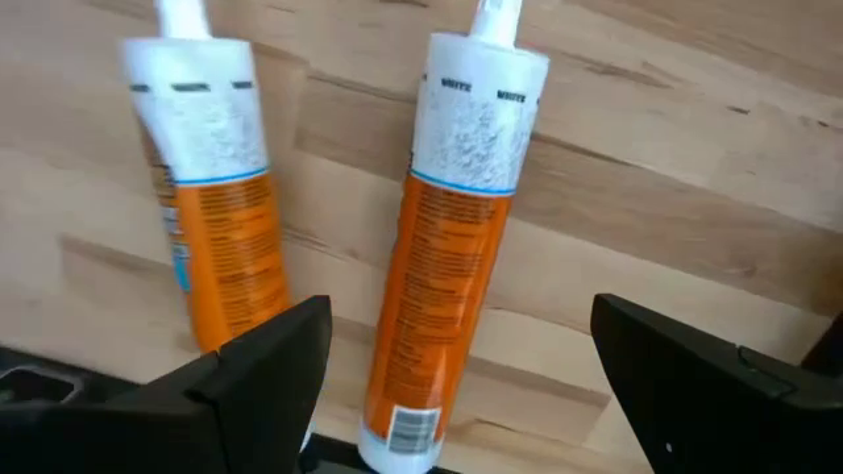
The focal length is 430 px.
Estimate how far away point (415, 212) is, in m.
0.168
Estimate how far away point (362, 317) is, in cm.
24.1
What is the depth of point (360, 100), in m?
0.196
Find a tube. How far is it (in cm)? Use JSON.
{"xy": [481, 87], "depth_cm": 14.7}
